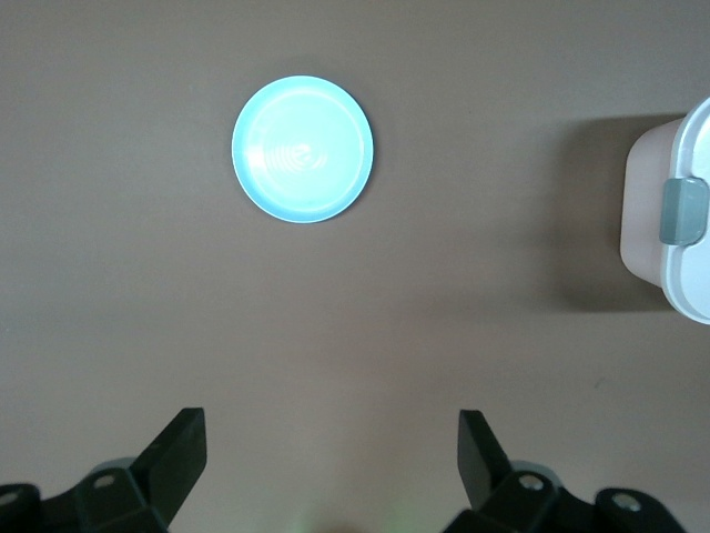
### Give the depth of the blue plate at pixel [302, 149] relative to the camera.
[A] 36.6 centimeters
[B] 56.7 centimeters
[B] 56.7 centimeters

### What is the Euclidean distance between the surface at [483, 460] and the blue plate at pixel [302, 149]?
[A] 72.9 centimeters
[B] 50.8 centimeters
[B] 50.8 centimeters

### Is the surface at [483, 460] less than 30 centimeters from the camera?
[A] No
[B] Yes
[B] Yes

